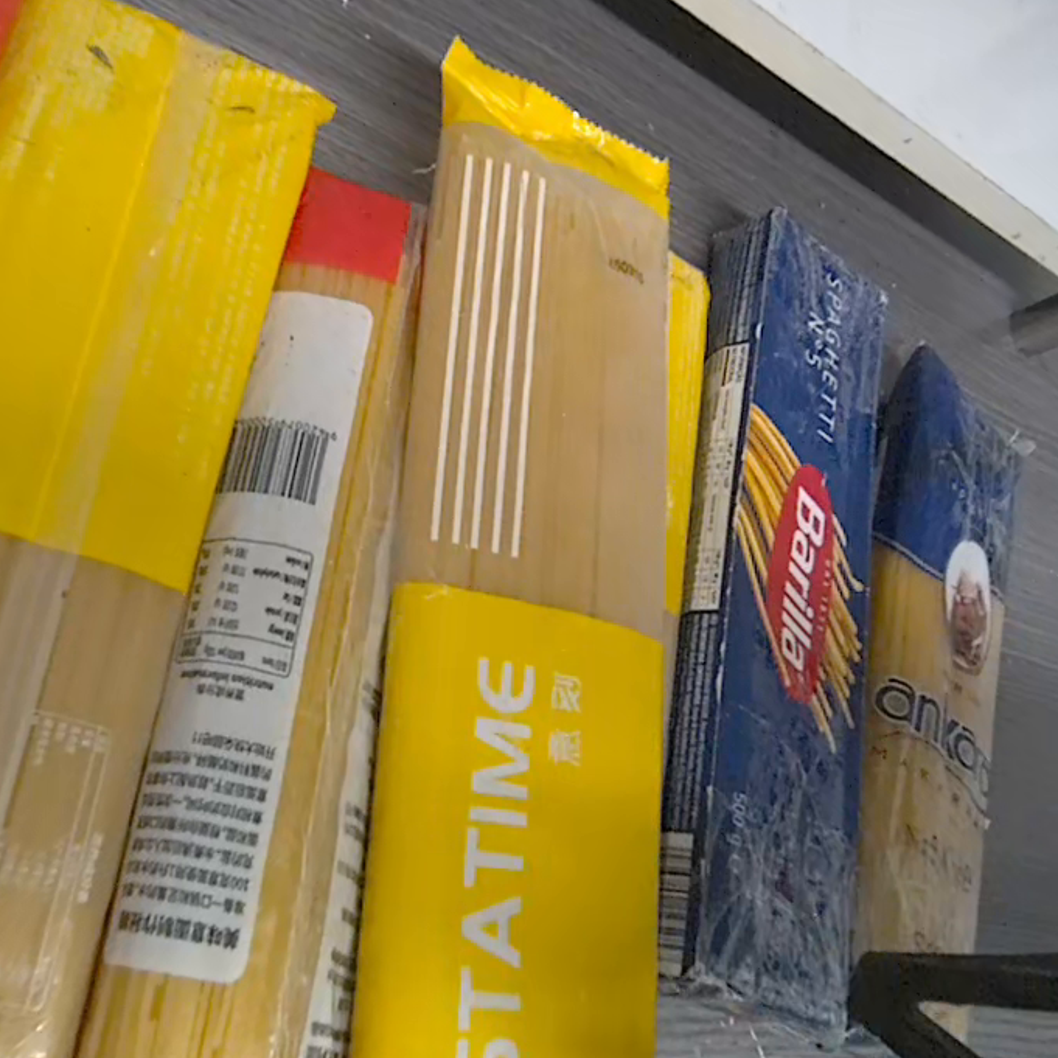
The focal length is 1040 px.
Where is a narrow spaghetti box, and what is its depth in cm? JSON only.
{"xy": [766, 709], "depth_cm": 33.3}
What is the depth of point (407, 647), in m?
0.258
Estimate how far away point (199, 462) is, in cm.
24.8
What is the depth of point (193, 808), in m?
0.227
